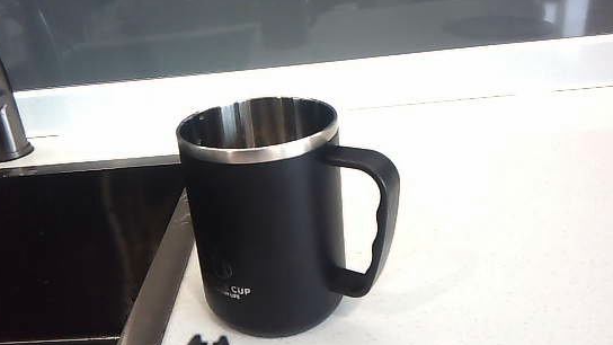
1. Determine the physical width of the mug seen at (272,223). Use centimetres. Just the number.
10.5
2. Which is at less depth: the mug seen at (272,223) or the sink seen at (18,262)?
mug
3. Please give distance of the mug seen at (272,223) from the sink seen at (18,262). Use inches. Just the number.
15.6
